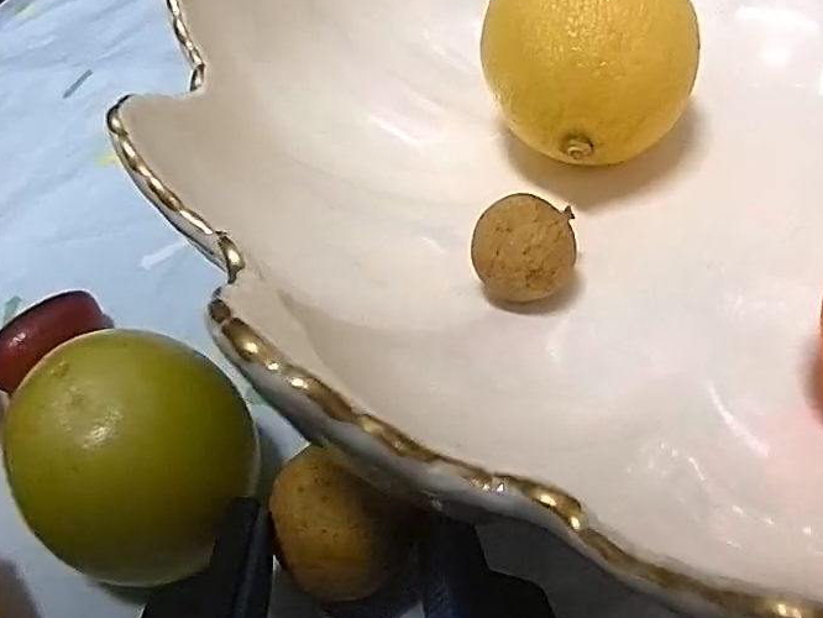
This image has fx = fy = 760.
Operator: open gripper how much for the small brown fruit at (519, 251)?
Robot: 0.021 meters
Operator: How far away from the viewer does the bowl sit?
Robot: 0.130 meters
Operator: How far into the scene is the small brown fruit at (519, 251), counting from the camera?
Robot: 0.145 meters
